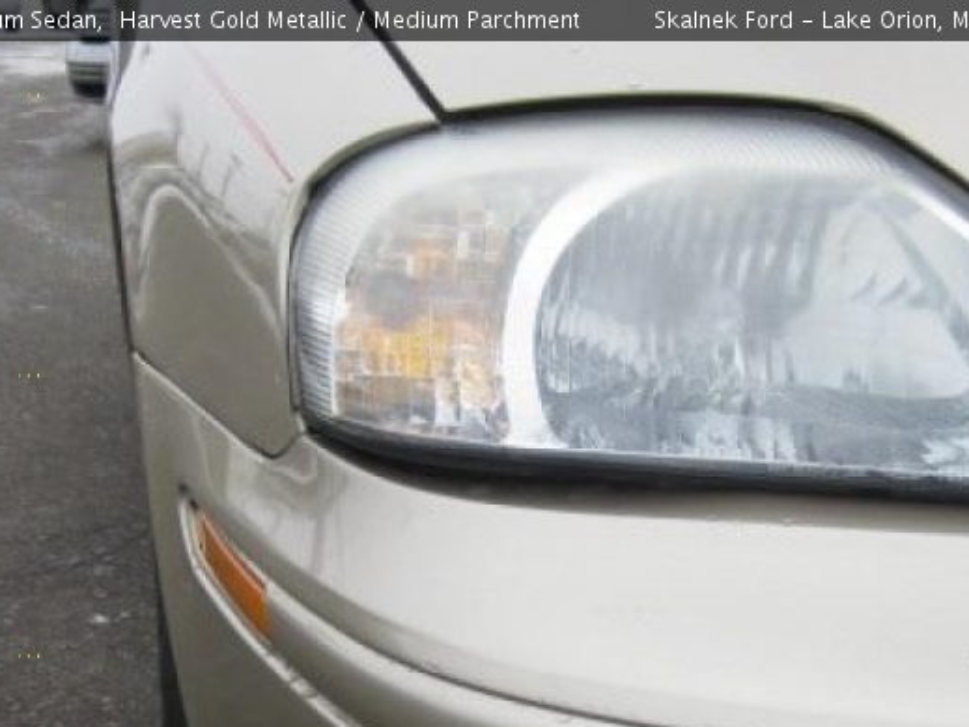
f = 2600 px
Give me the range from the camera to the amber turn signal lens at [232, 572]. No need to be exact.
around 1.4 m
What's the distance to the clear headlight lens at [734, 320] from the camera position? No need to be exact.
around 1.3 m
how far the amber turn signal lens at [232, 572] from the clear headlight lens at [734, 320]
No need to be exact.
around 0.3 m
